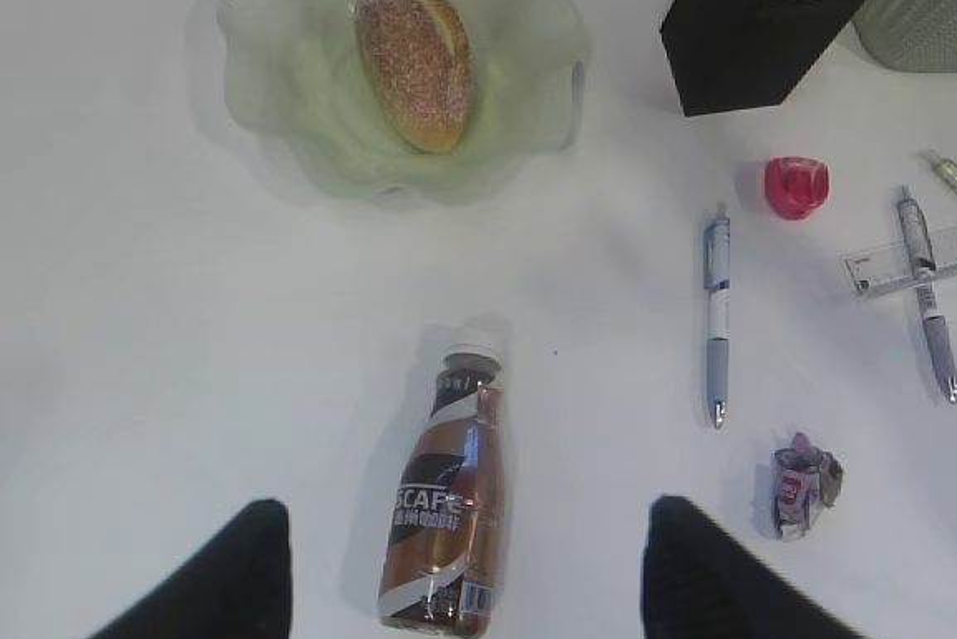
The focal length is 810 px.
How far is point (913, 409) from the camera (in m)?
0.51
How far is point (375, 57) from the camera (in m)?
0.49
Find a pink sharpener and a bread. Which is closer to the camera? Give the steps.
Pink sharpener: at (795, 181), depth: about 53.1 cm
Bread: at (412, 40), depth: about 48.0 cm
Comparison: 48.0 < 53.1
Closer to the camera: bread
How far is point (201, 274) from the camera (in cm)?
49.3
